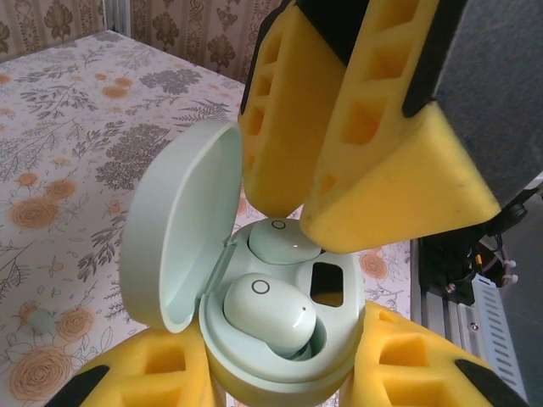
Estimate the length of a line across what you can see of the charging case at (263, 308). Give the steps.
Physical size ≈ 5.6 cm
Endpoints: (143, 176), (336, 388)
Apparent size = sqrt((336 - 143)^2 + (388 - 176)^2) = 287 px
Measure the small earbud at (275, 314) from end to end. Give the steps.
Physical size ≈ 2.1 cm
Endpoints: (231, 286), (311, 336)
Apparent size = sqrt((311 - 231)^2 + (336 - 286)^2) = 94 px
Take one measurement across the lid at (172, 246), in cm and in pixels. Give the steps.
Physical size ≈ 4.5 cm
Endpoints: (148, 325), (211, 119)
Apparent size = sqrt((211 - 148)^2 + (325 - 119)^2) = 215 px
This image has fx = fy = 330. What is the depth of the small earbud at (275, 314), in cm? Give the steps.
Distance from the camera = focal length * physical size / apparent size = 330 * 2.1 / 94 = 7.4 cm
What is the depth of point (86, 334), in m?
0.28
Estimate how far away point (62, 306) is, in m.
0.29
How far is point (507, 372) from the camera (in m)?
0.37
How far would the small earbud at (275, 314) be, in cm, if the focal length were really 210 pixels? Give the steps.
Distance from the camera = focal length * physical size / apparent size = 210 * 2.1 / 94 = 4.7 cm
